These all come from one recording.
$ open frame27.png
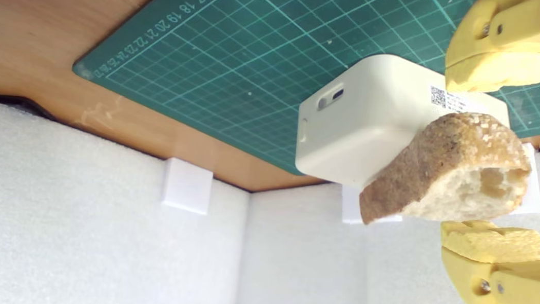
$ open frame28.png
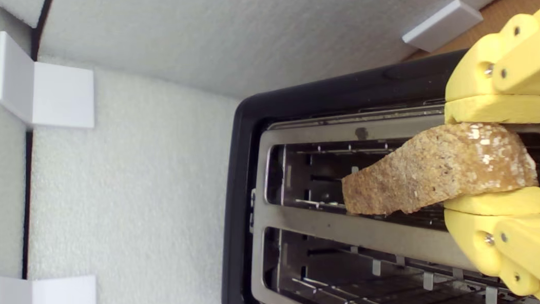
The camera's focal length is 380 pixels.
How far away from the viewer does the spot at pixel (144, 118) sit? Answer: Roughly 50.4 centimeters from the viewpoint.
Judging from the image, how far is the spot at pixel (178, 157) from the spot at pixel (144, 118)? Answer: It comes to 6.9 centimeters.
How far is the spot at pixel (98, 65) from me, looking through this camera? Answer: Its depth is about 48.5 centimeters.
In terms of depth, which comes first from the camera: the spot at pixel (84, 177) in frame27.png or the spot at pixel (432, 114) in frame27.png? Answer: The spot at pixel (432, 114) in frame27.png is nearer the lens.
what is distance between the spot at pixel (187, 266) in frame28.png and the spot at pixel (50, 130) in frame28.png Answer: Close to 22.7 centimeters.
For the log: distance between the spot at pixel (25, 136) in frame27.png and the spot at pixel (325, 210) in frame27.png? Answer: Best guess: 37.5 centimeters.
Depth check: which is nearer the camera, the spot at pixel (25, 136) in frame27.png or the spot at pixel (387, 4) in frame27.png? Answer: The spot at pixel (387, 4) in frame27.png is closer.
